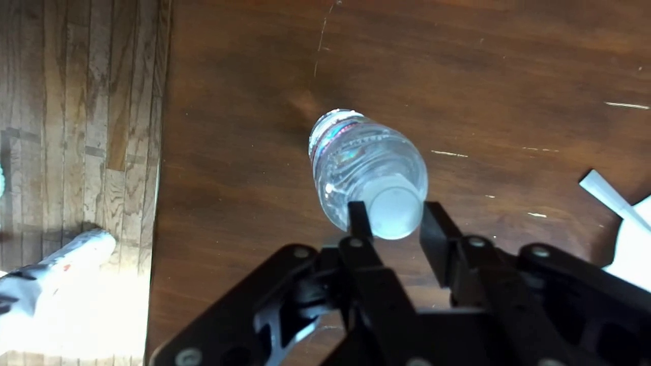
**Question:** What's the camera's distance to the spot at pixel x=569, y=222?
**Answer:** ~399 mm

**Question:** Estimate depth: the spot at pixel x=450, y=316.
**Answer:** ~95 mm

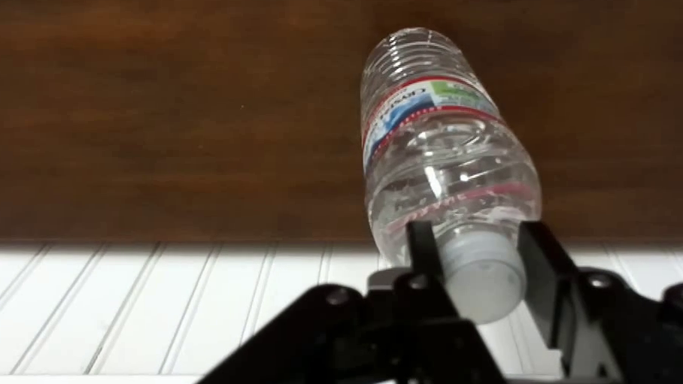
**Question:** What's the camera's distance to the spot at pixel x=248, y=354?
**Answer:** ~102 mm

**Question:** Estimate depth: the spot at pixel x=2, y=109.
**Answer:** ~363 mm

